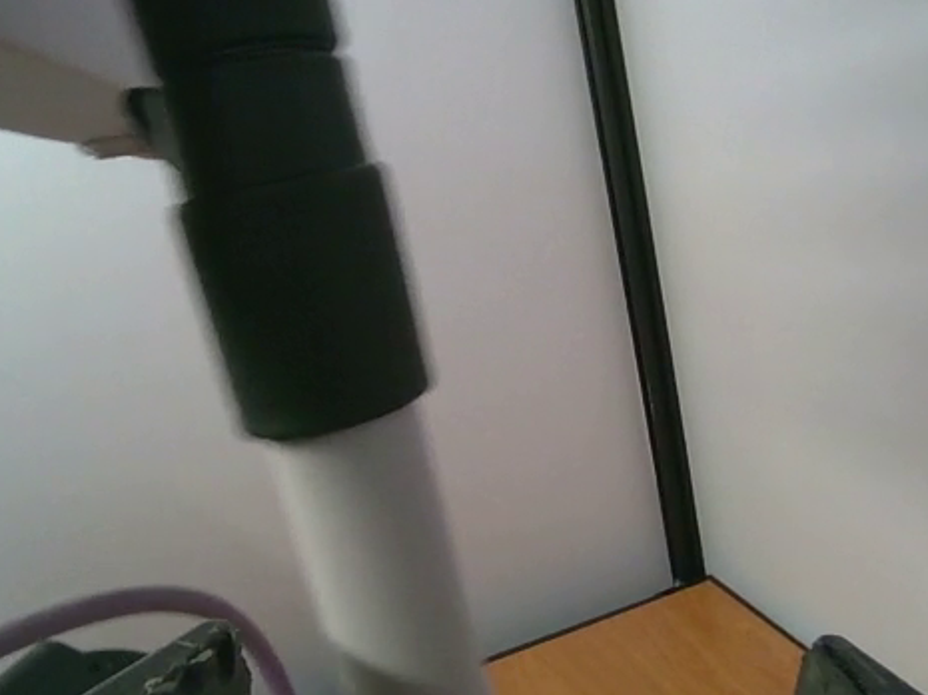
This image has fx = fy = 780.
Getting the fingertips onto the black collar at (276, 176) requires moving 2.6 centimetres to the left, 5.5 centimetres up and 1.2 centimetres forward.
